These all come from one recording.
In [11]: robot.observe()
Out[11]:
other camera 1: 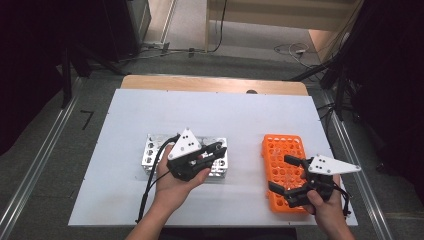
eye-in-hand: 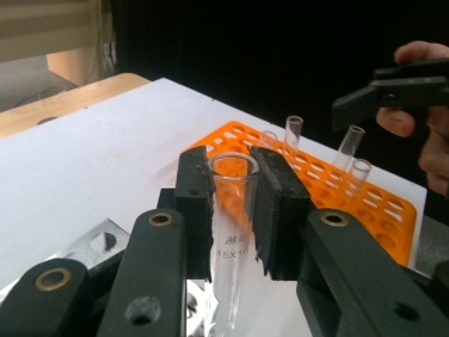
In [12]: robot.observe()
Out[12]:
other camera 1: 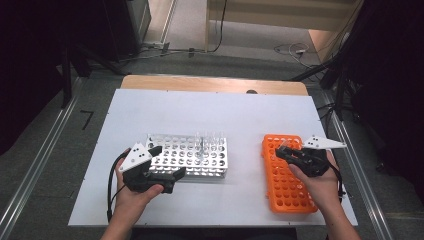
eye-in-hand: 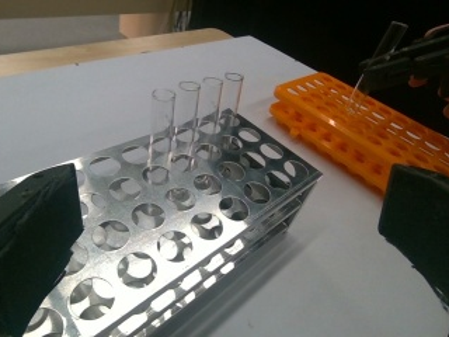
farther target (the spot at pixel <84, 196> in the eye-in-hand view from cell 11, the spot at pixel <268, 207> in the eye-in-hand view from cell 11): The spot at pixel <84, 196> in the eye-in-hand view from cell 11.
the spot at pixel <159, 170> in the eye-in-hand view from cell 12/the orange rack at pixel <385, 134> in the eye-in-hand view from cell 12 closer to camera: The spot at pixel <159, 170> in the eye-in-hand view from cell 12.
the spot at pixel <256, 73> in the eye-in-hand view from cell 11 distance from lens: 1187 millimeters.
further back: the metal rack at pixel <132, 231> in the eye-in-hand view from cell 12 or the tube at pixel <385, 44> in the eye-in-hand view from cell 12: The tube.
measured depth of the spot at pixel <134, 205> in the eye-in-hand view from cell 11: 336 millimeters.
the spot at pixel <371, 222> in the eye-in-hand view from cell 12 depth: 323 millimeters.
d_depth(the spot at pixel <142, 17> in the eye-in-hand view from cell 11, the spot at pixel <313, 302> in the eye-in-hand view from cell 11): 1243 millimeters.
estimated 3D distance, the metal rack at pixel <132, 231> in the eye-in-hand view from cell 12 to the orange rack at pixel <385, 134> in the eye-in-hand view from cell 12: 324 millimeters.
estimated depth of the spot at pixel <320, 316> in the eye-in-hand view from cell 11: 70 millimeters.
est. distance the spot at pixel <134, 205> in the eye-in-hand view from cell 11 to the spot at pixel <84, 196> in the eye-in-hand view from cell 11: 57 millimeters.
